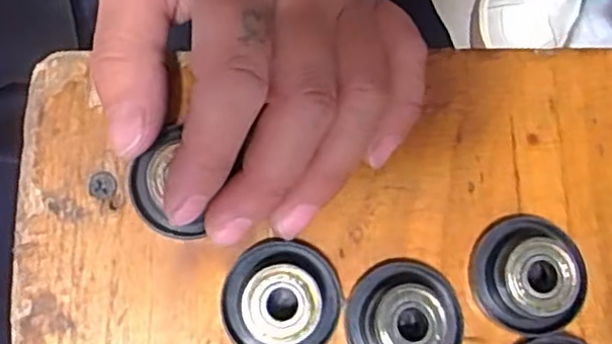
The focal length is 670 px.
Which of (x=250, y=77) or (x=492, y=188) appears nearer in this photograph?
(x=250, y=77)

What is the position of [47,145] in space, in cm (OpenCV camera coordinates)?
(-7.6, -0.8, 19.8)

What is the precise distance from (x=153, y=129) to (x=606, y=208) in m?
0.137

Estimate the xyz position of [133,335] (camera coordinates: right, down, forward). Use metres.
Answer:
(-0.048, 0.045, 0.191)

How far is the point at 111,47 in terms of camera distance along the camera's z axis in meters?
0.189

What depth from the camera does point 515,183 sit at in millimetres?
206

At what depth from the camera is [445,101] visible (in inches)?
8.23

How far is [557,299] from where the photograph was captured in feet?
0.613

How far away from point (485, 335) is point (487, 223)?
0.032 m

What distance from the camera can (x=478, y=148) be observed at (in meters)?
0.207

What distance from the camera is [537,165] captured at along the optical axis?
20.8cm

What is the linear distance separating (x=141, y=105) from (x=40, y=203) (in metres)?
0.042

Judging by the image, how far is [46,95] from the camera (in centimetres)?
20.0

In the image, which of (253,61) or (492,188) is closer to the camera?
(253,61)

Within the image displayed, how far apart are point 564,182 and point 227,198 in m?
0.104

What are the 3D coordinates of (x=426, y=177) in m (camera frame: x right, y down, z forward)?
(0.036, 0.001, 0.203)

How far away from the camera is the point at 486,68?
21.1cm

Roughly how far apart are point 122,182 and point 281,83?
0.061 meters

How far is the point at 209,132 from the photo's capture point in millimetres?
167
